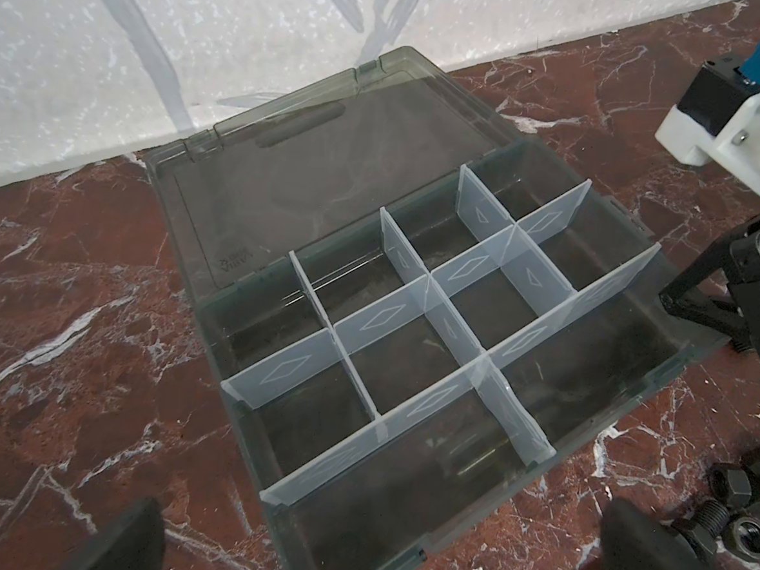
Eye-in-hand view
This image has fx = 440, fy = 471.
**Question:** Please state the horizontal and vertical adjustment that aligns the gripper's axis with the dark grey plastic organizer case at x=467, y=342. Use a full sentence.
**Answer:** To center the dark grey plastic organizer case at x=467, y=342 on the tool axis, the gripper moves 54 millimeters right and 68 millimeters down.

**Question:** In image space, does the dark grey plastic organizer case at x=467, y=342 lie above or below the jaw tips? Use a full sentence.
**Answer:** The dark grey plastic organizer case at x=467, y=342 appears above the jaw tips in the picture.

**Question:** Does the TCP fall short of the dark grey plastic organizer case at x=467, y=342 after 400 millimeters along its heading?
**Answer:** no

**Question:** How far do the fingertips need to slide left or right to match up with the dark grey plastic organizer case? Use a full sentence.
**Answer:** Seen from the wrist camera, the dark grey plastic organizer case is offset from the fingertips by 54 millimeters right.

